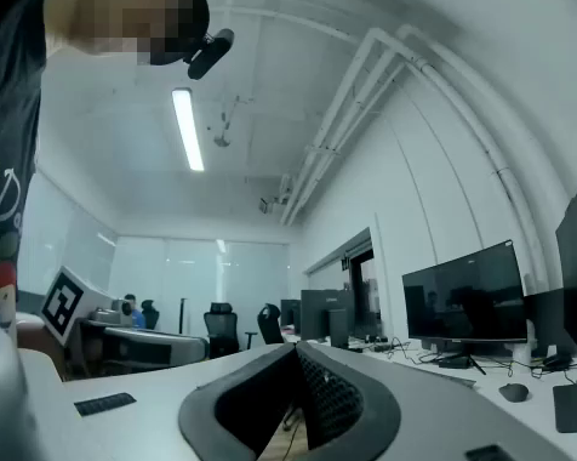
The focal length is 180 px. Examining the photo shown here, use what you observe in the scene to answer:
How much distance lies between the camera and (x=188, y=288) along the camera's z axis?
3064 mm

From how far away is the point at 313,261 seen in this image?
119.71 inches

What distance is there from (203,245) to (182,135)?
211.2 centimetres

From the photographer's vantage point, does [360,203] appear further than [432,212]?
Yes

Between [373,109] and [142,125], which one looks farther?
[142,125]

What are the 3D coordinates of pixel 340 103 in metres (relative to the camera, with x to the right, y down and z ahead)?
(0.474, -1.220, 1.567)

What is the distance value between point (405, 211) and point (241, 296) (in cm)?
299.0

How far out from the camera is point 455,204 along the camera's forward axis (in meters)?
0.842

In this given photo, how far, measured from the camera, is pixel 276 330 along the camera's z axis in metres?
1.702

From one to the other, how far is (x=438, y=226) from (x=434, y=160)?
44.5 cm

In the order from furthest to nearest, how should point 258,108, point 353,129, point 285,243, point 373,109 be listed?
point 285,243 → point 258,108 → point 353,129 → point 373,109

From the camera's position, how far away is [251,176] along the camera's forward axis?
3884 mm

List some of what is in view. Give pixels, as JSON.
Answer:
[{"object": "black mouse", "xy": [513, 392]}]

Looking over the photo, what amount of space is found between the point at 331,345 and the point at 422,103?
73.04 inches

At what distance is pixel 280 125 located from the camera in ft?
8.838

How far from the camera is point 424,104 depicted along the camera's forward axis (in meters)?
1.052

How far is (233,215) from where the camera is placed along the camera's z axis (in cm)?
378.3

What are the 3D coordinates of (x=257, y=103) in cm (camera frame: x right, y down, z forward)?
(-43.7, -178.9, 235.6)
